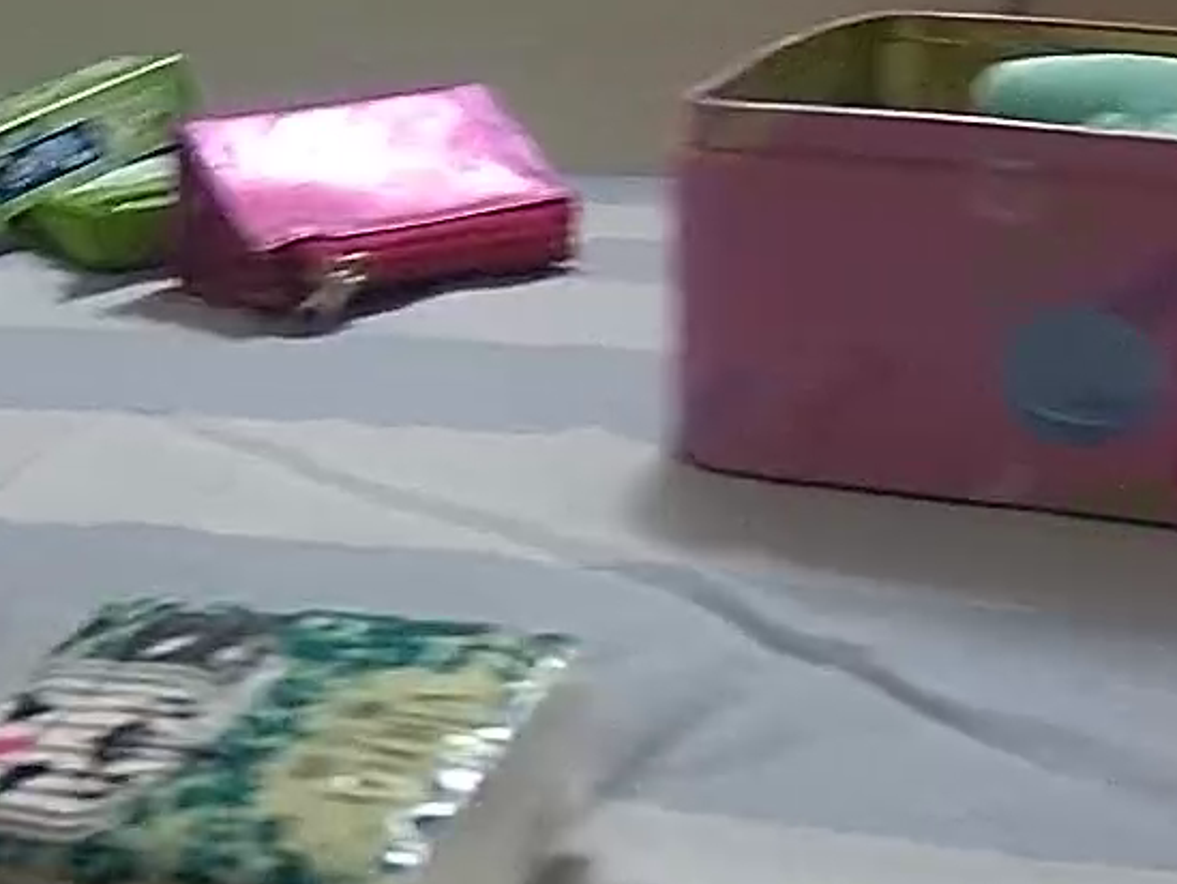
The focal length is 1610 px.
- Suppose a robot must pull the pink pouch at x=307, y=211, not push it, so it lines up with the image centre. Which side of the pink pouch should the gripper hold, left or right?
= right
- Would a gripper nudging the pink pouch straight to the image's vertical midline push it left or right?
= right
